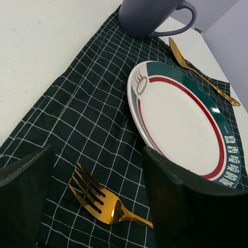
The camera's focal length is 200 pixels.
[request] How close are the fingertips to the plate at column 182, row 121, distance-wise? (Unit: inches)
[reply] About 7.1 inches.
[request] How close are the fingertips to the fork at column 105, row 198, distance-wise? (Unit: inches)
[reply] About 1.9 inches.
